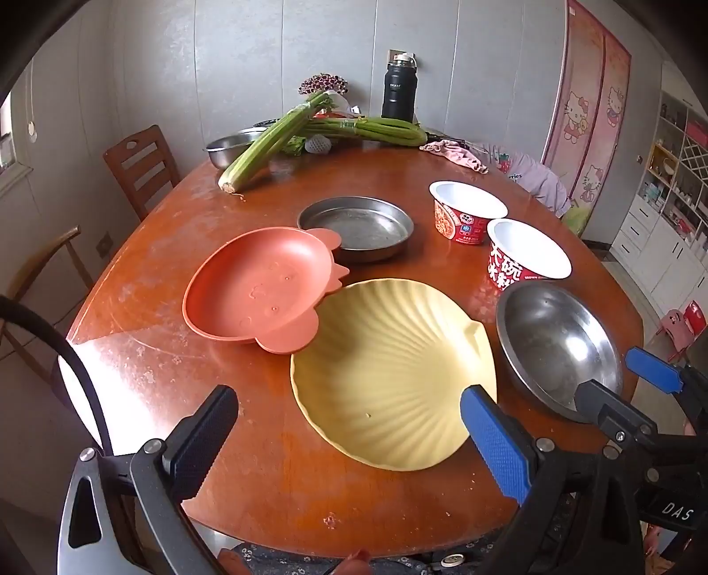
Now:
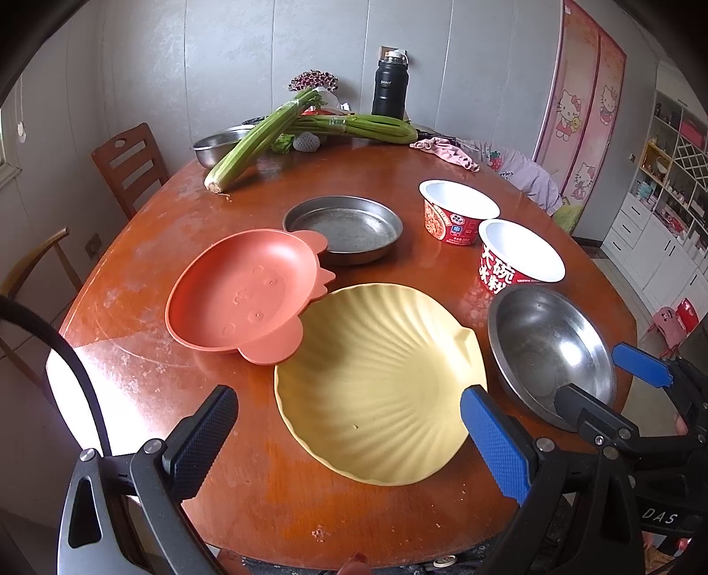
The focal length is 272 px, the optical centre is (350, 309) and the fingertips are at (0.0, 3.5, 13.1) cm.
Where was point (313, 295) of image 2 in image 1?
[328, 288]
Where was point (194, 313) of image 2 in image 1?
[212, 306]
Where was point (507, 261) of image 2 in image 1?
[515, 258]
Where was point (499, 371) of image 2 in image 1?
[508, 364]
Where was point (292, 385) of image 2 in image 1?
[308, 375]
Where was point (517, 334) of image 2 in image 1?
[524, 330]
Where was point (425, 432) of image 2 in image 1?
[436, 421]
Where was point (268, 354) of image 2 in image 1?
[285, 344]
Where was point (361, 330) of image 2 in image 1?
[374, 324]
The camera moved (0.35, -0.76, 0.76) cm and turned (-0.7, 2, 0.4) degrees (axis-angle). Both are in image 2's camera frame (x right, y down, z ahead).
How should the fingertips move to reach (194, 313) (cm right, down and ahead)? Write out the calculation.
Same point in image 1: (212, 306)
Lens distortion: too large to triangulate
Depth by eye ≈ 21.4 cm
Right of the camera ≈ -13.9 cm
Down from the camera ≈ 0.3 cm
From the fingertips = (right, down, depth) - fingertips = (-13.9, 0.3, 21.4) - (0.0, 3.5, 13.1) = (-13.9, -3.2, 8.3) cm
Between the fingers? no
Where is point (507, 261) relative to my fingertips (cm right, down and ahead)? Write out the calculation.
Same point in image 1: (515, 258)
Lens distortion: too large to triangulate
Depth by eye ≈ 22.0 cm
Right of the camera ≈ 14.6 cm
Down from the camera ≈ -4.5 cm
From the fingertips = (right, down, depth) - fingertips = (14.6, -4.5, 22.0) - (0.0, 3.5, 13.1) = (14.6, -8.0, 8.9) cm
Between the fingers? no
